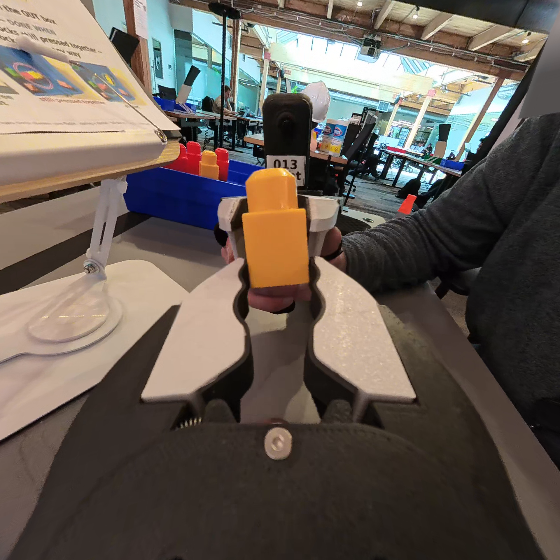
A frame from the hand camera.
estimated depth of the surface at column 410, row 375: 6.7 cm.
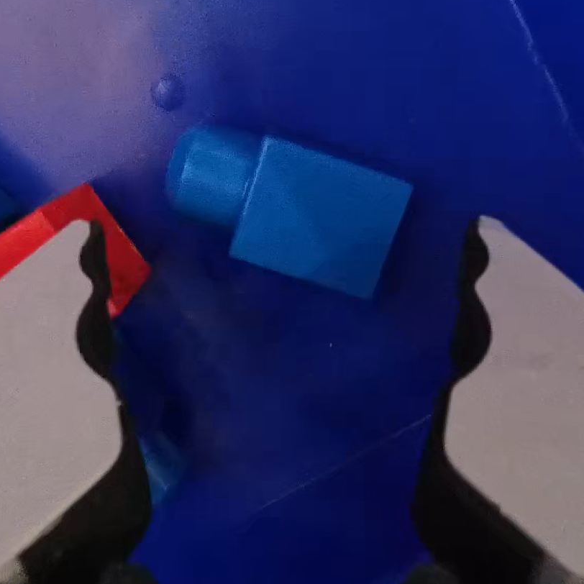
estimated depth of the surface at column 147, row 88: 15.8 cm.
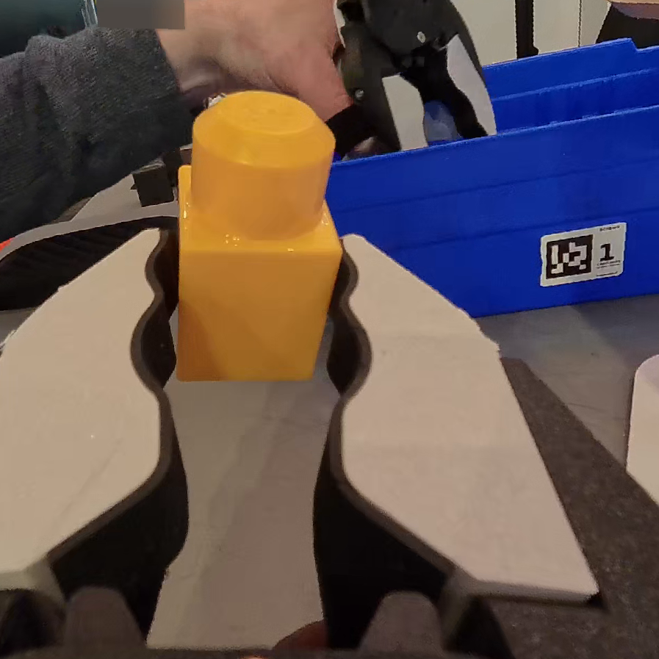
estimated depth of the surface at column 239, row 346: 12.6 cm.
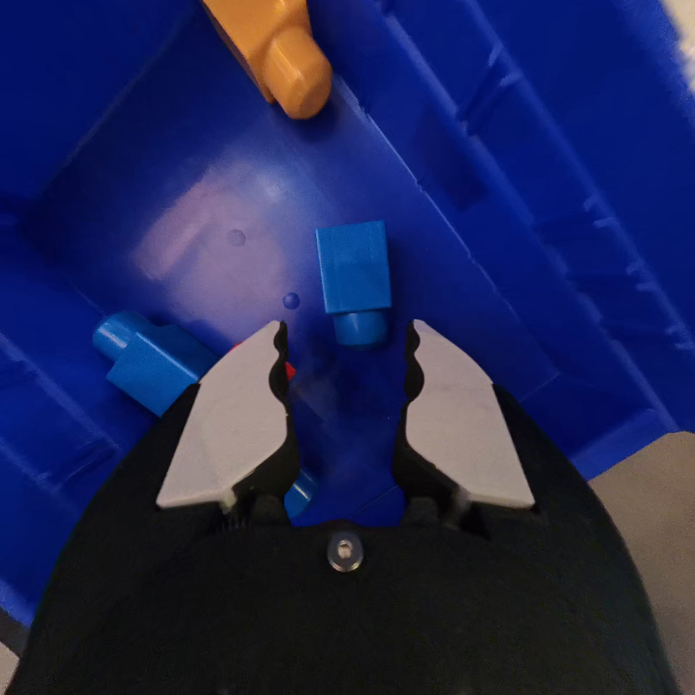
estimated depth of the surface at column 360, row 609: 4.3 cm.
